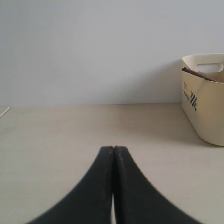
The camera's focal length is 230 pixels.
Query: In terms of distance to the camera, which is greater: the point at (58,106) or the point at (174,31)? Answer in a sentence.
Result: The point at (58,106) is the more distant one.
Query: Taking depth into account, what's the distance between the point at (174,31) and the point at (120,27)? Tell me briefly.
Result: Just about 5.5 in.
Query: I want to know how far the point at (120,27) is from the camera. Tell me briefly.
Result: Roughly 23.0 in from the viewpoint.
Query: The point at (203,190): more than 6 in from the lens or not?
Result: yes
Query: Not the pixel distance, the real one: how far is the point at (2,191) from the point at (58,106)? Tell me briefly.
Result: Looks like 13.4 in.
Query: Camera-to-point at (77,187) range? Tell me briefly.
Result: 3.1 in.
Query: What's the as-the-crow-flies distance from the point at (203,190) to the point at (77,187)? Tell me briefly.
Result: Straight line: 14.0 in.
